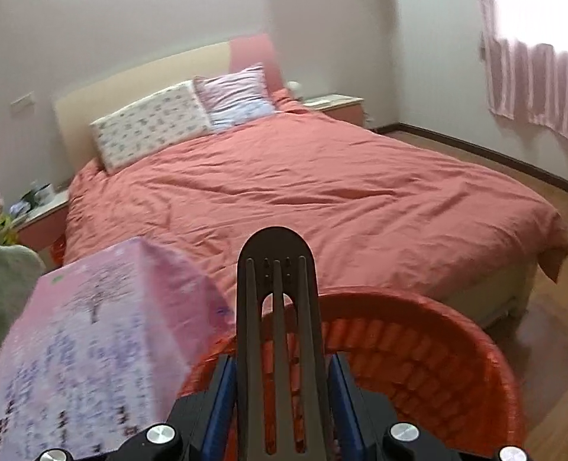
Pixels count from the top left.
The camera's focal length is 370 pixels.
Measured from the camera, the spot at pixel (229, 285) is 796 mm away.
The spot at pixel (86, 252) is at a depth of 1165 mm.
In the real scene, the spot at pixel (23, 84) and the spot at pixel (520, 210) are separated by 2560 mm, point to point.
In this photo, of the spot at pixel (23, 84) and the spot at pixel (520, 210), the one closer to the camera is the spot at pixel (520, 210).
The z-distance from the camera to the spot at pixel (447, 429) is 305 mm.
